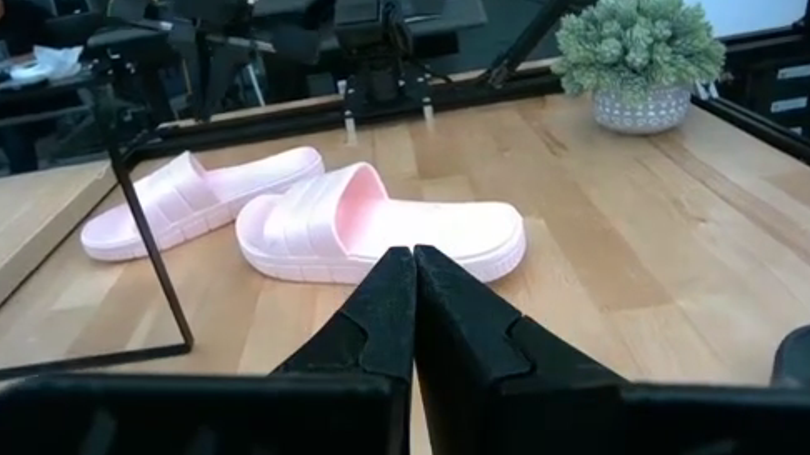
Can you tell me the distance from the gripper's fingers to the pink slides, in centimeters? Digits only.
33.1
